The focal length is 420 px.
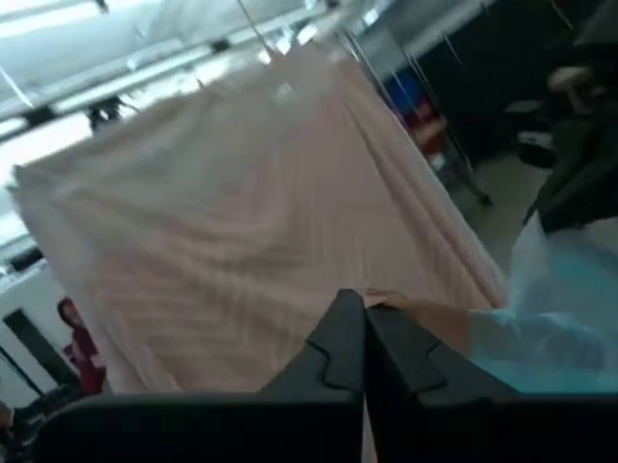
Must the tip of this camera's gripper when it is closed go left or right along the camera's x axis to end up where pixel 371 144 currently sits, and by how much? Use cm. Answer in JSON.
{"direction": "right", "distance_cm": 19.9}

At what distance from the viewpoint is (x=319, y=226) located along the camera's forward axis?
4.112ft

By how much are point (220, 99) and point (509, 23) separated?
4.32 m

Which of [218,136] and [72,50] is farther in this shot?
[72,50]

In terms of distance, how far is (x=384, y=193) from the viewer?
1395mm

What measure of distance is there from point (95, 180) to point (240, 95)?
469 mm

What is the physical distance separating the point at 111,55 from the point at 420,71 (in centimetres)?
338.8

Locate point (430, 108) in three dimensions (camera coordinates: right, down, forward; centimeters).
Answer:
(150.9, -152.1, 509.5)

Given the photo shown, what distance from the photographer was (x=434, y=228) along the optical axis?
142.9 centimetres

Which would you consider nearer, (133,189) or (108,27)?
(133,189)

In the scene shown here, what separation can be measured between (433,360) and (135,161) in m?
1.11

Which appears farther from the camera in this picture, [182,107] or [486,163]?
[486,163]

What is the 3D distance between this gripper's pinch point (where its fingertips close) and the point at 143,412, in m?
0.08

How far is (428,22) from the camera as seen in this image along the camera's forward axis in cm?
484.2

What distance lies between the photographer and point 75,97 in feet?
12.27

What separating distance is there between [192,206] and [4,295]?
11.327 ft

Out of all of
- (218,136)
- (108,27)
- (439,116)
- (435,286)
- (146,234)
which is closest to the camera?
(146,234)

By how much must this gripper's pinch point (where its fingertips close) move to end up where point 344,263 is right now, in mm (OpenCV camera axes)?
(93, 76, 1156)

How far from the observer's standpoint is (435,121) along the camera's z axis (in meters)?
4.98

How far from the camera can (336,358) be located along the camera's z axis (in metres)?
0.07

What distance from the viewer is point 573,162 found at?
0.24 meters

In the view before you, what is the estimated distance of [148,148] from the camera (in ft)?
3.55

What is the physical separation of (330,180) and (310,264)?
27.9 centimetres

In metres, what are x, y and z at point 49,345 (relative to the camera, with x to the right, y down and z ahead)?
(-2.219, 0.977, 3.638)

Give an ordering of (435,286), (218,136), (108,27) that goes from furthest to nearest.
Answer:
(108,27) → (435,286) → (218,136)

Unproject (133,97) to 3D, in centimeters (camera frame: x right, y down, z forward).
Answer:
(-161.1, -123.6, 389.9)

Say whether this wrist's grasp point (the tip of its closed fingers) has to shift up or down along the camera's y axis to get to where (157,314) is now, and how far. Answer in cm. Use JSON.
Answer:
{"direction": "down", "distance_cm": 17.0}
